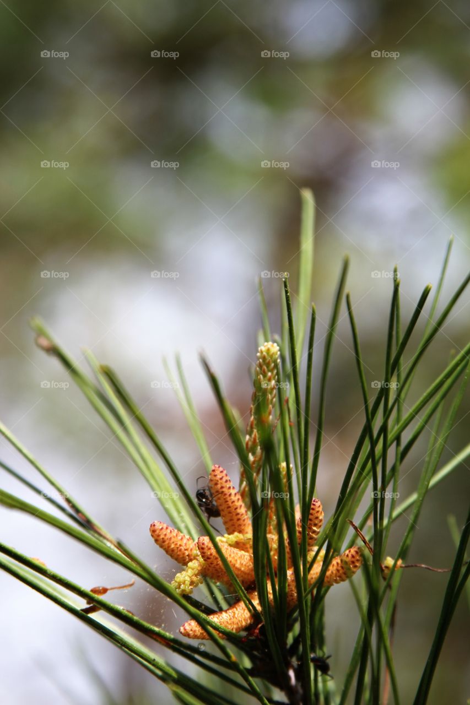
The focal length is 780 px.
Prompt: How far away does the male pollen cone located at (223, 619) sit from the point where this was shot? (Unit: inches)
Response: Estimated at 6.0 in.

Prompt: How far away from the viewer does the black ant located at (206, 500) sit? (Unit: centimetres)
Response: 18.1 cm or so.

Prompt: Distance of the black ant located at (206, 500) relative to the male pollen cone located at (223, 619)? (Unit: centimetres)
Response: ~3.5 cm

